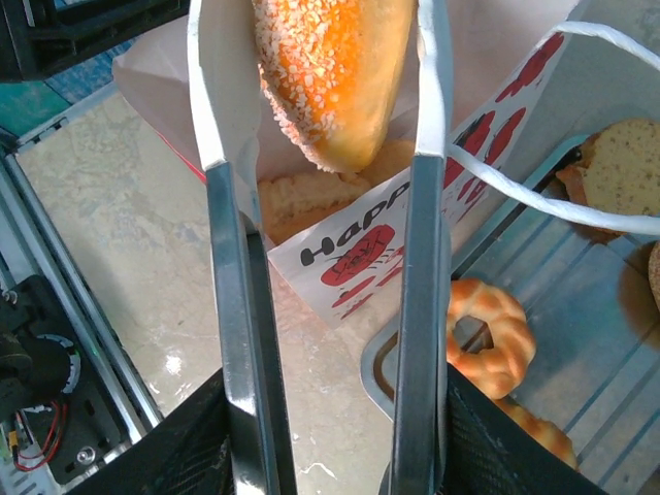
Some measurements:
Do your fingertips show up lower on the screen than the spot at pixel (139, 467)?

no

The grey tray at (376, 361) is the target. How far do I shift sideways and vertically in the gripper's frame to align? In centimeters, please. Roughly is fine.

right by 4; down by 19

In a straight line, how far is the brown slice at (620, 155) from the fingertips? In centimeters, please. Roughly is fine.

41

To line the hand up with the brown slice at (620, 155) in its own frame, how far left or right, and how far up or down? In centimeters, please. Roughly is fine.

right by 27; down by 3

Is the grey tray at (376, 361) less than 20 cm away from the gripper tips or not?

no

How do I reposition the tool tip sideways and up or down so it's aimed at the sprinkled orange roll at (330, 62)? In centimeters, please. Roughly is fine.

left by 0; up by 7

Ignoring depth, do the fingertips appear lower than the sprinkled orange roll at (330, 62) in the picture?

yes

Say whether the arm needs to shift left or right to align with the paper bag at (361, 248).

right

